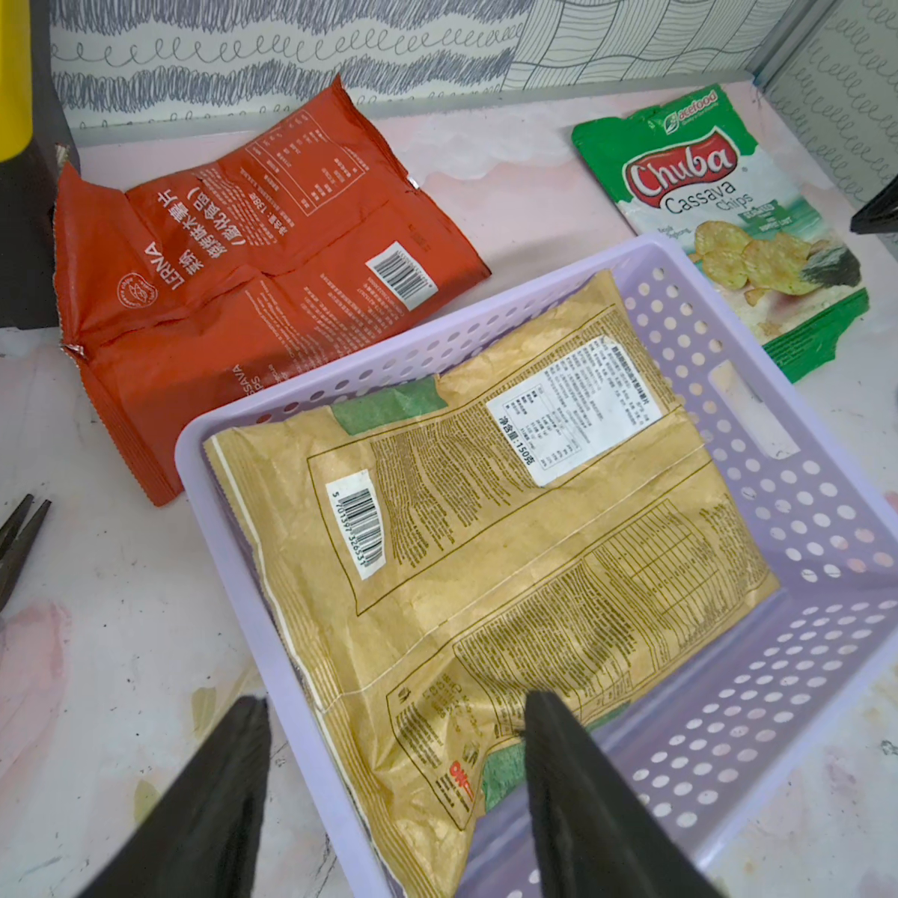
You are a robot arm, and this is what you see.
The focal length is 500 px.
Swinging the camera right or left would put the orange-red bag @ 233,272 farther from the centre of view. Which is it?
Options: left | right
right
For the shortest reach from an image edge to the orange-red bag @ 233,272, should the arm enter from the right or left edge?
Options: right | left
left
